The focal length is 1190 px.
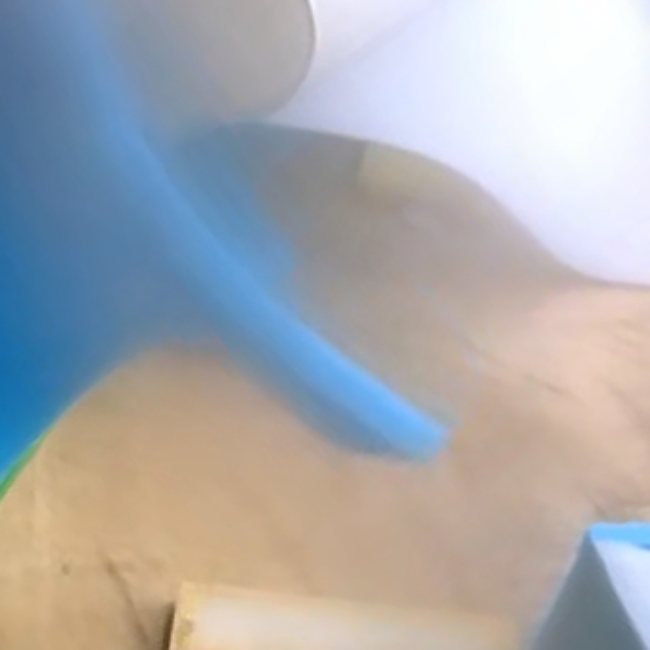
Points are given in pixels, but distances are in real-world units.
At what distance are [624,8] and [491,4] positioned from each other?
176 mm

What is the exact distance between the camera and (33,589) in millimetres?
1063

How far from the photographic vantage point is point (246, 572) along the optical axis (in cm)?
111.8

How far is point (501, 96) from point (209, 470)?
0.73 m

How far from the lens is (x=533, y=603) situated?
1062 mm

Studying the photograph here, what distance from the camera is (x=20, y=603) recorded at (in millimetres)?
1049

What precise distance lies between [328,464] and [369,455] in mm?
42

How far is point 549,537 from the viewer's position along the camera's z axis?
3.668 ft

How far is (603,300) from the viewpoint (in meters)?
1.41

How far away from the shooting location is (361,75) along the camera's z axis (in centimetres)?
166.7

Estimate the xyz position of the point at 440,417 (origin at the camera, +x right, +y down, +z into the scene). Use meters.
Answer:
(0.111, 0.092, 1.161)

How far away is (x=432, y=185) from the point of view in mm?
1444

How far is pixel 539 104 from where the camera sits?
1646mm

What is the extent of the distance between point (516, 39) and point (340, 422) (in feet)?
2.42

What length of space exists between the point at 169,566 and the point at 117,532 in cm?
6.6

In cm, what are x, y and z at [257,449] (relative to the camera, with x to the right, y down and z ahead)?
(-6.9, 12.8, 120.0)

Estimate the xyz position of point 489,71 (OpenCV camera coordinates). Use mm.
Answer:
(219, -334, 1669)
